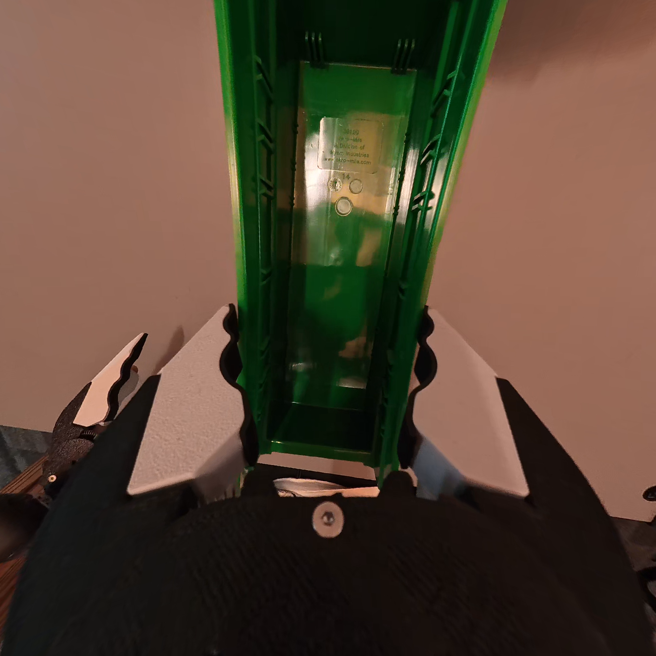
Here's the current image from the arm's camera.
Q: What distance separates the spot at pixel (284,276) from the camera?
[A] 4.2 in
[B] 7.4 in
A: [B]
Q: How far from the camera would you say the top bin at (347,248) is?
[A] 4.5 in
[B] 12.5 in
[C] 7.5 in
A: [C]
Q: What's the range from the camera to the spot at pixel (180,169)?
[A] 6.9 in
[B] 18.6 in
[C] 11.4 in
A: [C]
Q: I need to know which is nearer the camera, the spot at pixel (106,305) or the spot at pixel (257,418).
[A] the spot at pixel (257,418)
[B] the spot at pixel (106,305)
A: [A]
